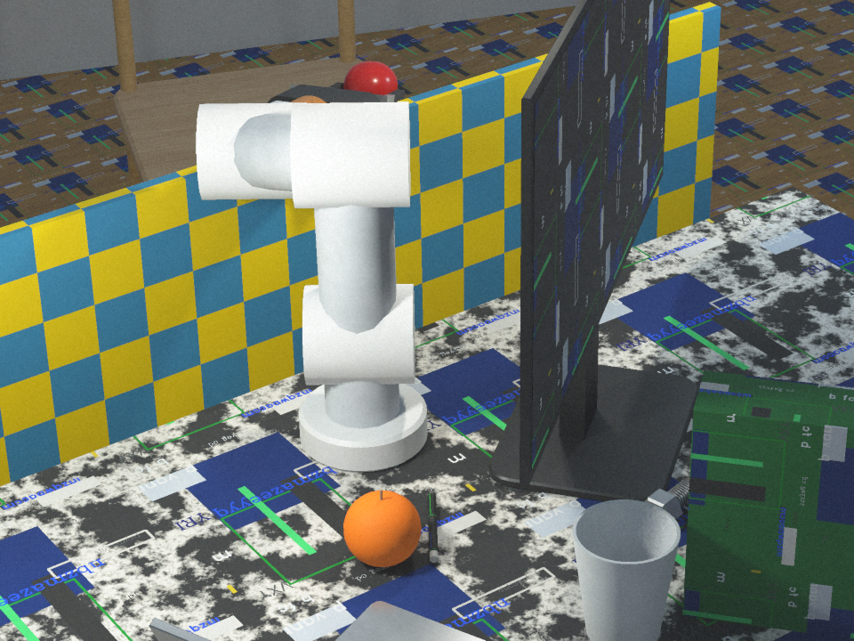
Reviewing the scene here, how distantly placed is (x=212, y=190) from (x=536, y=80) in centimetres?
53.8

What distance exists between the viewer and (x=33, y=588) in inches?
79.54

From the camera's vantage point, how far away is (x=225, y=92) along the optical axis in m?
3.81

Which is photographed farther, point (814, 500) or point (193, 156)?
point (193, 156)

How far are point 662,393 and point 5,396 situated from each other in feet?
2.17

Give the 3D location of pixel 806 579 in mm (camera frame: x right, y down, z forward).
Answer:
(320, 218, 1918)

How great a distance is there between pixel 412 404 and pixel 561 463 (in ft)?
0.52

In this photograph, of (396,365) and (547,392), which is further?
(396,365)

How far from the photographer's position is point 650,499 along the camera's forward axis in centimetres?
206.7

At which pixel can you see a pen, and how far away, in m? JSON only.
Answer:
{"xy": [432, 527], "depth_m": 2.074}

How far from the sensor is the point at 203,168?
217.9 cm

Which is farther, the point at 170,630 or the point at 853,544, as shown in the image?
the point at 853,544

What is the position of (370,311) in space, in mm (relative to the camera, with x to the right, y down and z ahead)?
(-52, -9, 2093)

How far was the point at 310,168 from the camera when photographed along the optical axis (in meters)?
1.99

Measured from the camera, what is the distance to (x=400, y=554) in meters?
2.01

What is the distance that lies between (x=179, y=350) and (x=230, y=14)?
270.2 cm

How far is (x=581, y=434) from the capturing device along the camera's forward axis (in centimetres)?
218.5

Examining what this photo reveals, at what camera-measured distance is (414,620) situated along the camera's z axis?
195.4 centimetres
